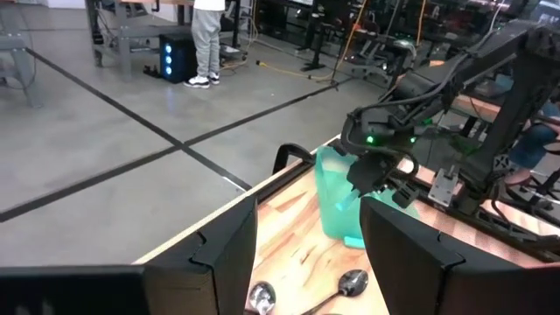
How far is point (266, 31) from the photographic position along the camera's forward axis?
5337 mm

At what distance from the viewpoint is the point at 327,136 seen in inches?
109.25

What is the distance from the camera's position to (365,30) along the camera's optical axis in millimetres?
4009

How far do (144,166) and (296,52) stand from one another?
154.95 inches

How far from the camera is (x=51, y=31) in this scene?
3.868m

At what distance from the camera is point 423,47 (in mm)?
3973

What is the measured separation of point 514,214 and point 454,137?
7.687 feet

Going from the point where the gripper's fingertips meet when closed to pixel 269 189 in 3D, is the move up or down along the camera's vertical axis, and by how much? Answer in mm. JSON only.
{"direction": "down", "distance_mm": 45}

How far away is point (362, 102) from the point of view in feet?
12.214

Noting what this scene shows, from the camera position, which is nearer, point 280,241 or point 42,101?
point 280,241

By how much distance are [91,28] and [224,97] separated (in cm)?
156.0

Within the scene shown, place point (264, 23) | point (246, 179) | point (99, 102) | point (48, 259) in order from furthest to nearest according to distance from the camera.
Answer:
point (264, 23) > point (99, 102) > point (246, 179) > point (48, 259)

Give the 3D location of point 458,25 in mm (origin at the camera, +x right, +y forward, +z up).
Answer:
(2363, 3787, 1814)

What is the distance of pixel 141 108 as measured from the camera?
2583 millimetres

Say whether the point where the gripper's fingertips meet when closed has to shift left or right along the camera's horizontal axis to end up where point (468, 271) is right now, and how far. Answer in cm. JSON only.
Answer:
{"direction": "right", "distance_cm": 2.6}

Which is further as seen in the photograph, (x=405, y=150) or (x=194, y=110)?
(x=194, y=110)

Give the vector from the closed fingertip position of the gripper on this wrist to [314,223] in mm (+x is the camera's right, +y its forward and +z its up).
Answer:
(54, 466, -109)

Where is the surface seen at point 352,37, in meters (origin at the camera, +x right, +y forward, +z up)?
(0.984, 4.014, 1.749)

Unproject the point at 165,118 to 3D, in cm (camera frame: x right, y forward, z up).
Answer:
(-104.2, 251.4, 37.0)

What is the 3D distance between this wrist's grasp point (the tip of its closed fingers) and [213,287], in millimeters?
57

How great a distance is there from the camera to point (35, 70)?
2803 millimetres

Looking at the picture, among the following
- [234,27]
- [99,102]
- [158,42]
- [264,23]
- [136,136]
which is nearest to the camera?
[136,136]

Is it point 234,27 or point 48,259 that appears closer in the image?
point 48,259

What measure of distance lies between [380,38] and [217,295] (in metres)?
4.484

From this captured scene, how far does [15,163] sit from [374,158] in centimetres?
219.7

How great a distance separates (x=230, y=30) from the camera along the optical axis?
445.1 centimetres

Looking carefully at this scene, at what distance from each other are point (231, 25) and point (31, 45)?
8.322 ft
